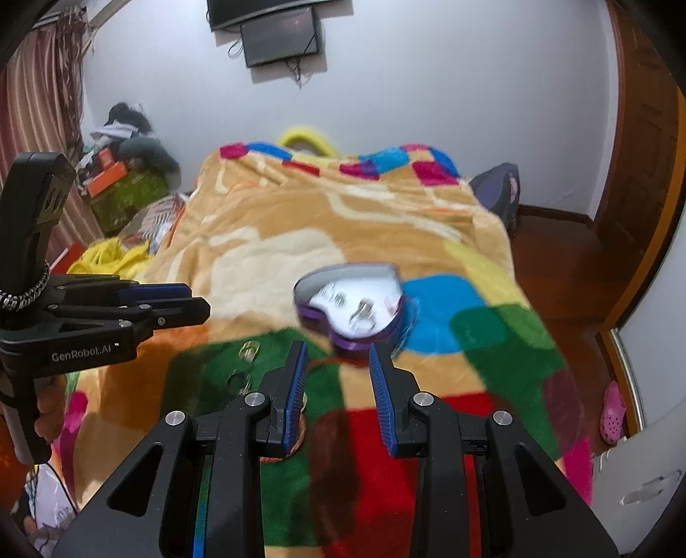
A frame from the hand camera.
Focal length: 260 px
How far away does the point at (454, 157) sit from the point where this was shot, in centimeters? About 126.1 cm
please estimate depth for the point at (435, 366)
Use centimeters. About 18.8 cm
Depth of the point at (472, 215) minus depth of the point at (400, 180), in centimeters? About -19.2 cm
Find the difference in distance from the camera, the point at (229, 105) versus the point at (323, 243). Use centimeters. About 84.3 cm
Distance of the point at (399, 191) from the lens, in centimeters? About 61.7 cm
